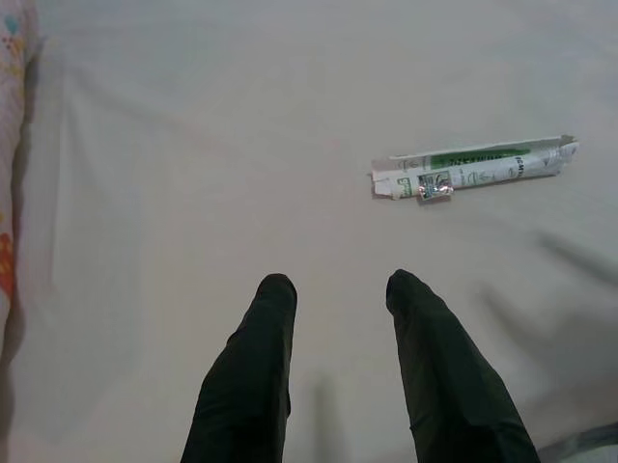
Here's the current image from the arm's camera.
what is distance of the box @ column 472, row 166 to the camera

The box @ column 472, row 166 is at a depth of 11.0 in.

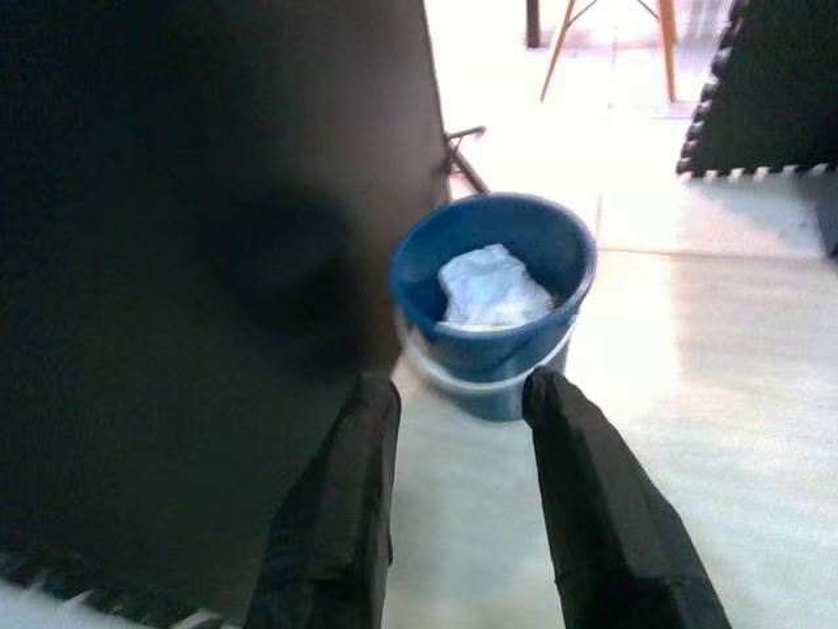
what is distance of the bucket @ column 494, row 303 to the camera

The bucket @ column 494, row 303 is at a depth of 33.6 in.

